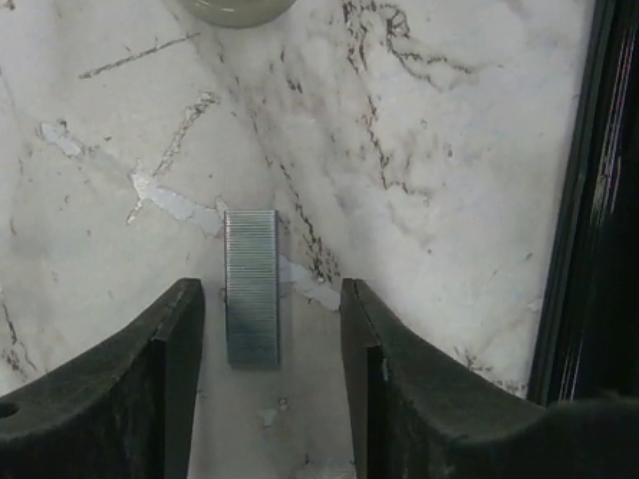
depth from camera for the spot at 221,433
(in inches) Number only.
6.1
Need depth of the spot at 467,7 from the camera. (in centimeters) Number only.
15.3
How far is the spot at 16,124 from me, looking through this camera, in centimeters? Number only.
15.4
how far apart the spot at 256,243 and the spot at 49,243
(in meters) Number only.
0.052
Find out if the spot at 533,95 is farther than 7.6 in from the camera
no
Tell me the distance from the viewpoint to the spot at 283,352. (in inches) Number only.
6.1
